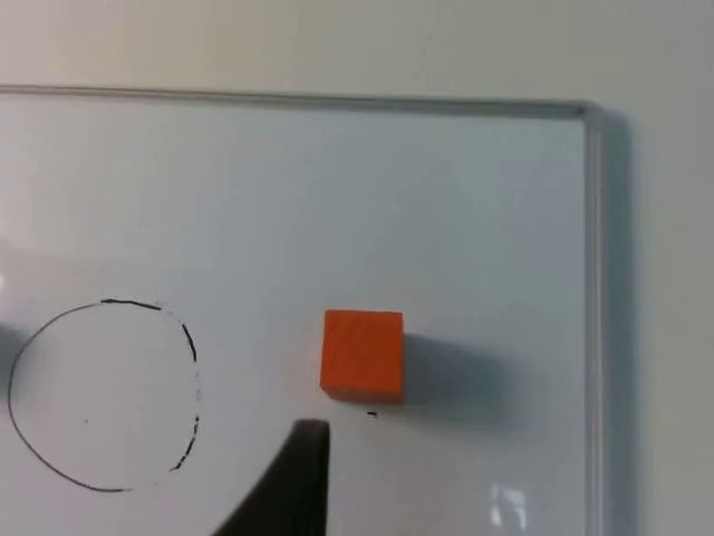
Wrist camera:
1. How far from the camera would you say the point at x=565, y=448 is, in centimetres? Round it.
approximately 43 cm
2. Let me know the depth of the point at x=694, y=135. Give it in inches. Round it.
approximately 20 in
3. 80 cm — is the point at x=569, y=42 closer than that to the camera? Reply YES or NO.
YES
